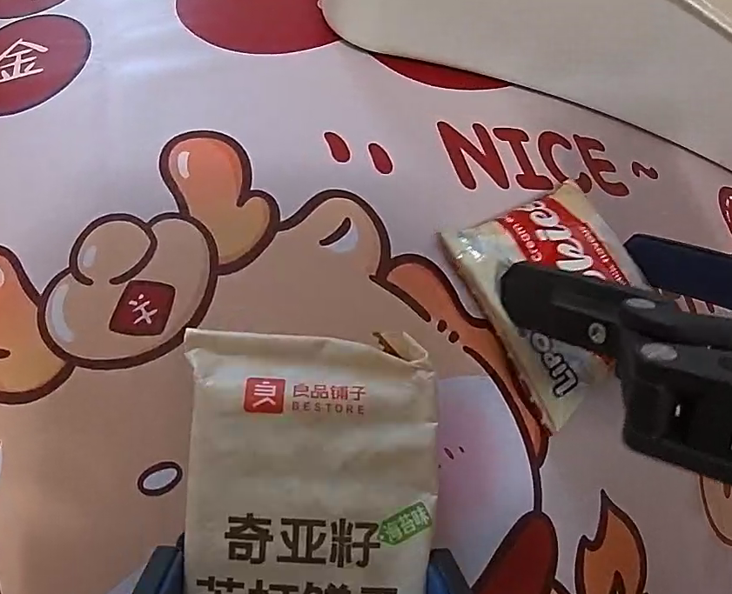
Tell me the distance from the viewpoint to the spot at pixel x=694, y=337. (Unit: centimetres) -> 9.7
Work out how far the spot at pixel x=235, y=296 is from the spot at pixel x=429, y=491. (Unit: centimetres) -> 7.4
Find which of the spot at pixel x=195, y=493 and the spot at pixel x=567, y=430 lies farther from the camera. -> spot at pixel x=567, y=430
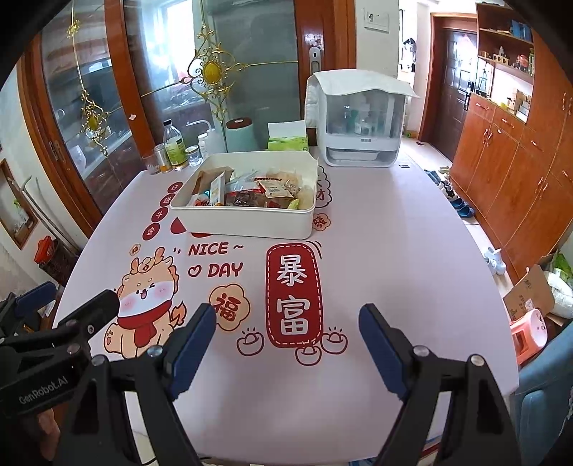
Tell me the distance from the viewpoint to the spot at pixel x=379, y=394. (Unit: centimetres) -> 25.2
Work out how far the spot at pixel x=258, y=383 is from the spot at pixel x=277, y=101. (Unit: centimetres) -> 81.0
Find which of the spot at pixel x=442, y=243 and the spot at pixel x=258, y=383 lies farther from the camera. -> spot at pixel x=442, y=243
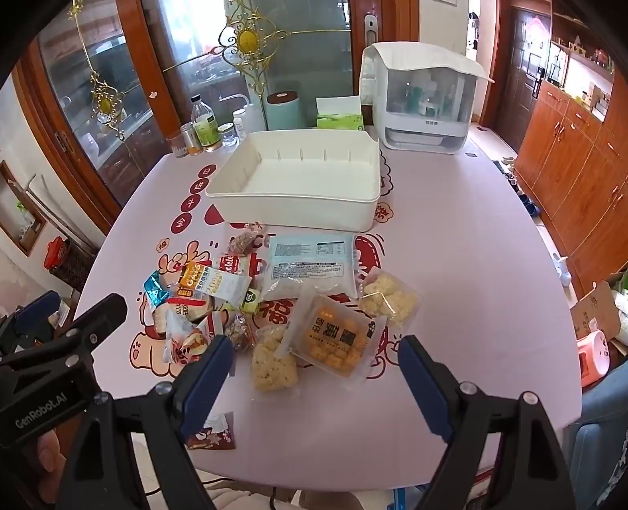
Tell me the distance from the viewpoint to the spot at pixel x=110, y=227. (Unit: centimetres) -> 108.0
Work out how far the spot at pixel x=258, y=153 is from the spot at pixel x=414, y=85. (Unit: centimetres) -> 43.3
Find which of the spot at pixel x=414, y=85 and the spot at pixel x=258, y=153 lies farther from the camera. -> spot at pixel x=258, y=153
